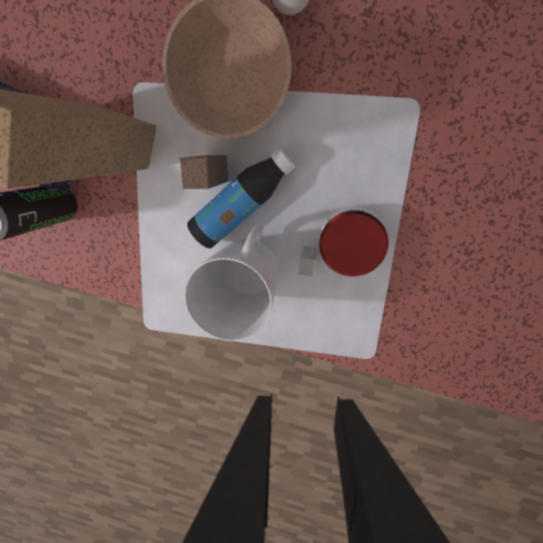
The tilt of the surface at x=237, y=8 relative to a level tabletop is 65°.
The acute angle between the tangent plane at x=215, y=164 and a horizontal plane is 90°.
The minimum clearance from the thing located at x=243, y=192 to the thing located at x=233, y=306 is 1.0 centimetres.
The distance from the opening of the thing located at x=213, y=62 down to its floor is 4.3 centimetres.
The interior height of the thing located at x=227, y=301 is 12.0 centimetres.
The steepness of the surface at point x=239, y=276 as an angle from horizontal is 0°.
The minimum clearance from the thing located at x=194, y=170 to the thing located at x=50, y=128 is 6.9 centimetres.
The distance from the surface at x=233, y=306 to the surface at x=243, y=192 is 15.2 centimetres.
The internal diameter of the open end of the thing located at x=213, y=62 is 13.5 centimetres.
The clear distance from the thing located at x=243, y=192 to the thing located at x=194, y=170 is 0.5 centimetres.
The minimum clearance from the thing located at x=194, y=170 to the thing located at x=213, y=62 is 2.0 centimetres.
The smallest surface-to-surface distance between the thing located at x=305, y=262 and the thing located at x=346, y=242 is 0.5 centimetres.
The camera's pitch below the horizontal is 70°.
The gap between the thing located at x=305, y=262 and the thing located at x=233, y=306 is 2.8 centimetres.
